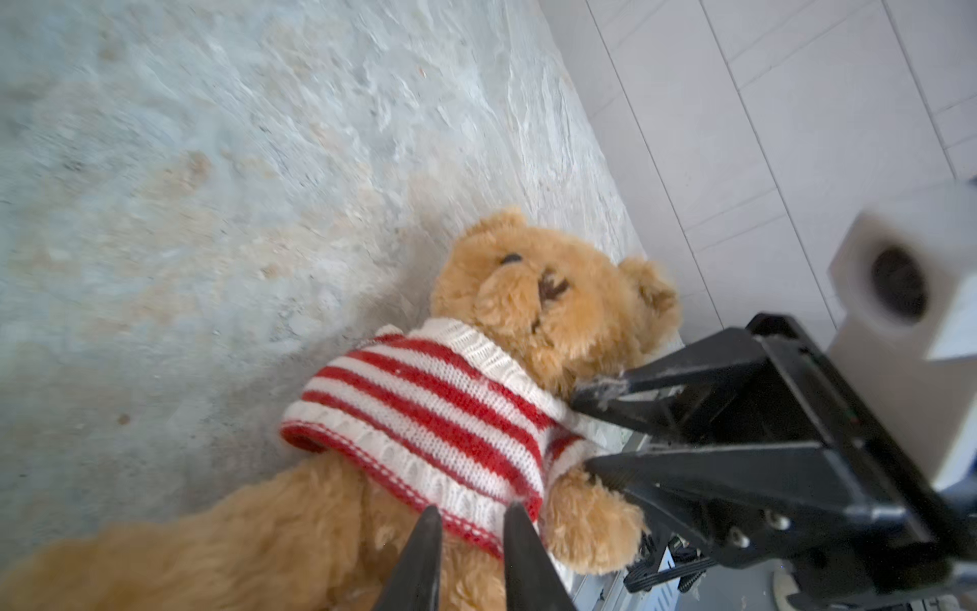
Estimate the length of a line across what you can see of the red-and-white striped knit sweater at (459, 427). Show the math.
Physical size ≈ 11.2 cm
Edge pixels: (335, 360), (555, 480)
Apparent size = √((555 - 335)² + (480 - 360)²) = 251 px
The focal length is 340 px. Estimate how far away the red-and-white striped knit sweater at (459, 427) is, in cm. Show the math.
Distance from the camera = focal length × physical size / apparent size = 340 × 11.2 / 251 = 15.2 cm
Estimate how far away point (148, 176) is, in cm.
16.8
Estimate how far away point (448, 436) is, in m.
0.134
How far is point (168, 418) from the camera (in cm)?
15.0
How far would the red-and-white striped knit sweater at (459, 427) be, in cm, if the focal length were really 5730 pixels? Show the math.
Distance from the camera = focal length × physical size / apparent size = 5730 × 11.2 / 251 = 255.7 cm
